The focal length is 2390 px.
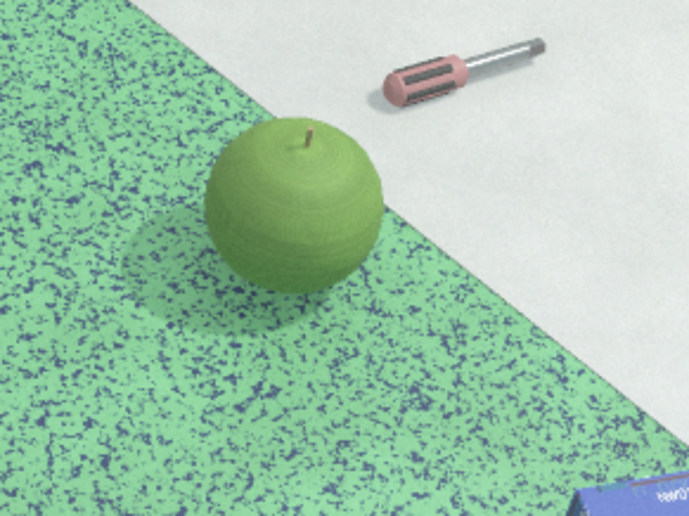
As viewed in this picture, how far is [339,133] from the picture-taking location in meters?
0.99

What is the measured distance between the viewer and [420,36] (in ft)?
3.72

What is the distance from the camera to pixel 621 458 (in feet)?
3.21

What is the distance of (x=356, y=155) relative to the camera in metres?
0.98

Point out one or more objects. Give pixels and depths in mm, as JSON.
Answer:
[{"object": "screwdriver", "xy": [453, 72], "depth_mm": 1099}]

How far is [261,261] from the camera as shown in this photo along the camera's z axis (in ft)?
3.19
